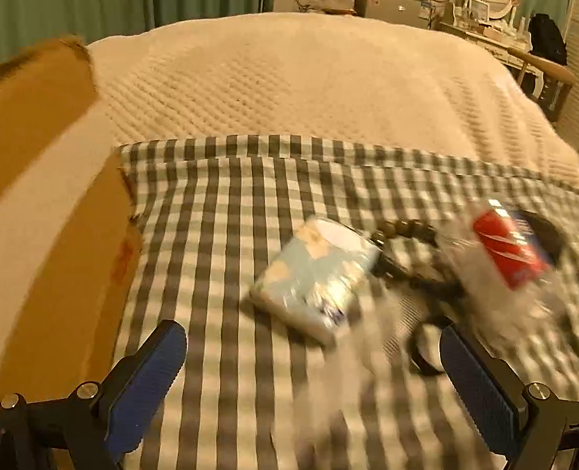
The nearer to the camera, of the spot at pixel [134, 344] and the spot at pixel [535, 48], is the spot at pixel [134, 344].
Of the spot at pixel [430, 287] and the spot at pixel [407, 106], the one nearer the lens is the spot at pixel [430, 287].
The checked cloth @ [232, 273] sits 19cm from the camera.
Looking through the camera, the spot at pixel [386, 361] is about 16cm away.
The real-world distance between the checked cloth @ [232, 273] and the spot at pixel [535, 48] is approximately 247cm.
In the depth comparison of the spot at pixel [115, 37] and the spot at pixel [78, 115], the closer one is the spot at pixel [78, 115].
